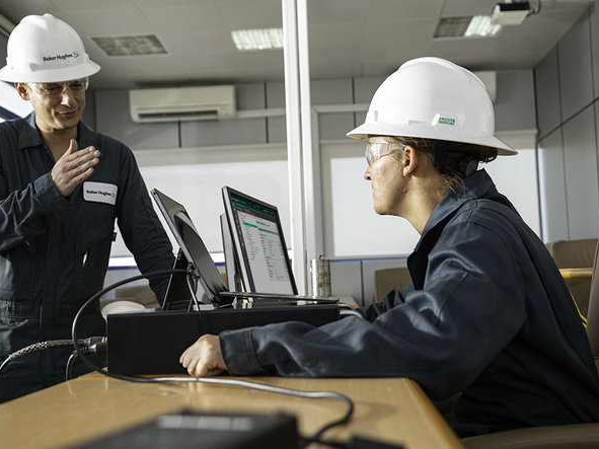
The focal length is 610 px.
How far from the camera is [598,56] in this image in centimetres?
514

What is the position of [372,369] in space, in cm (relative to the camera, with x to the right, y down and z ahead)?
(10, 21, 87)

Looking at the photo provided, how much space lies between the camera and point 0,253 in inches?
67.8

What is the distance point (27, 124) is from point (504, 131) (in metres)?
5.87

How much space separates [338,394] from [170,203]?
0.75m

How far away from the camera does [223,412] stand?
410 millimetres

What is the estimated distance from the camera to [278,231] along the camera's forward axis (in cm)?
186

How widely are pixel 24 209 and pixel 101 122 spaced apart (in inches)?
192

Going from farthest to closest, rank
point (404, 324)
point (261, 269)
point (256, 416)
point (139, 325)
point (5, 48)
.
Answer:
point (5, 48) → point (261, 269) → point (139, 325) → point (404, 324) → point (256, 416)

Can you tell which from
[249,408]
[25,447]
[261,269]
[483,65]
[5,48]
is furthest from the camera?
[483,65]

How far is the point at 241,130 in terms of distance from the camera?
6303mm

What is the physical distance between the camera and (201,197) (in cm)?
629

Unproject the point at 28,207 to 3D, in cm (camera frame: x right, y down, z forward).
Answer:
(-70, -4, 159)

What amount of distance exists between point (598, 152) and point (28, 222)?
490 centimetres

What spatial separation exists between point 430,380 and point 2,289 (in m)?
1.33

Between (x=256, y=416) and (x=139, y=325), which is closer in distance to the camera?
(x=256, y=416)

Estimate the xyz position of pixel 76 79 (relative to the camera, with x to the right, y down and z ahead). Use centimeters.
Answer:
(-70, -45, 194)

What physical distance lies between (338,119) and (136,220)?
5.04m

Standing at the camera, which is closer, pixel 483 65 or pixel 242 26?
pixel 242 26

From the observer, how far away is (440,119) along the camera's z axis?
1.30m

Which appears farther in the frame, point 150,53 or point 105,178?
point 150,53

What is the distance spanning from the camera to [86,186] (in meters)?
1.84

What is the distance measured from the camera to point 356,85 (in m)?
6.73
